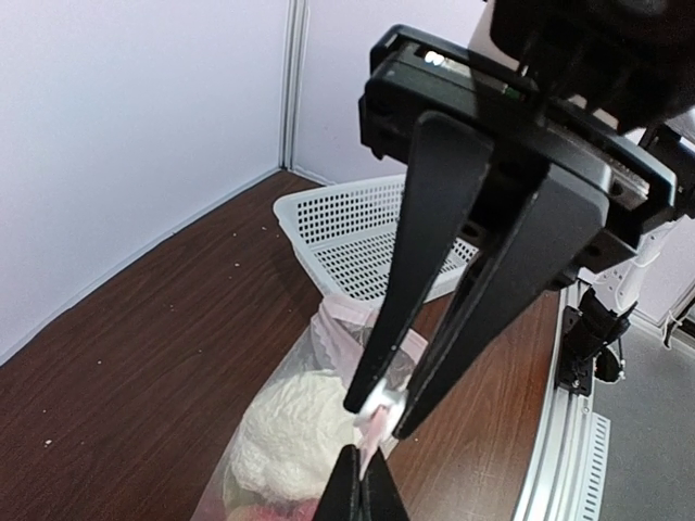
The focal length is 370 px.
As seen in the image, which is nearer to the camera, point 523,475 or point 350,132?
point 523,475

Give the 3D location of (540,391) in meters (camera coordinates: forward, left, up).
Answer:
(0.489, -0.279, -0.183)

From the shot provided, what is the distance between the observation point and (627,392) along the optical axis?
495 mm

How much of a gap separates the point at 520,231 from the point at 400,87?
4.6cm

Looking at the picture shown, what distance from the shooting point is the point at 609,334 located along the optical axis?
1.522 ft

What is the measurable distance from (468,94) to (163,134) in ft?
2.062

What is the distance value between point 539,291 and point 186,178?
2.315ft

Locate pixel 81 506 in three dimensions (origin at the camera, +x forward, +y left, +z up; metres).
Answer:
(0.273, 0.313, -0.267)

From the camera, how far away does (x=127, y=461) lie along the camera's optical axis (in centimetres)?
33.0

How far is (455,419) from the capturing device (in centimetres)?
44.4

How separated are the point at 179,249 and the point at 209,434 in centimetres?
35.8

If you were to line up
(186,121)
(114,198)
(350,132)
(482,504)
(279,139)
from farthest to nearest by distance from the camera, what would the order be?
1. (279,139)
2. (350,132)
3. (186,121)
4. (114,198)
5. (482,504)

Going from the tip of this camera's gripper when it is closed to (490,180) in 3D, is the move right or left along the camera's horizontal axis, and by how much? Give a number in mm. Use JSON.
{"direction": "right", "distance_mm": 36}

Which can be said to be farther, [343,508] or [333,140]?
[333,140]

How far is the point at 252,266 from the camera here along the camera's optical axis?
23.79 inches

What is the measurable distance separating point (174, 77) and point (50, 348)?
485 millimetres

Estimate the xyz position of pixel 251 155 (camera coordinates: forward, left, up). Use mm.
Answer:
(790, 244, 267)

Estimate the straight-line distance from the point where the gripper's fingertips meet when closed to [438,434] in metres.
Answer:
0.380

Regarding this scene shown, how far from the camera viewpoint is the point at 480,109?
80 millimetres

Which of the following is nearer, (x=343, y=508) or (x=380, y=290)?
(x=343, y=508)

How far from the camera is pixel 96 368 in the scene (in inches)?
16.02

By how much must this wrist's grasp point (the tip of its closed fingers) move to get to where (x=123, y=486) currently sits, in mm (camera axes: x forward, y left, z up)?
(214, 268, -193)

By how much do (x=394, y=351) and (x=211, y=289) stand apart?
523 millimetres

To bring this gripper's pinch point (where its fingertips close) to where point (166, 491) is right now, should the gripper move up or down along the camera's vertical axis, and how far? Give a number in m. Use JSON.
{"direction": "down", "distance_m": 0.192}

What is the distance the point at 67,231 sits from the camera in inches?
17.71

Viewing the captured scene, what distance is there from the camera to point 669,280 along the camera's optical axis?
581mm

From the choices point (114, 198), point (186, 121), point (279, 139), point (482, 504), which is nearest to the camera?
point (482, 504)
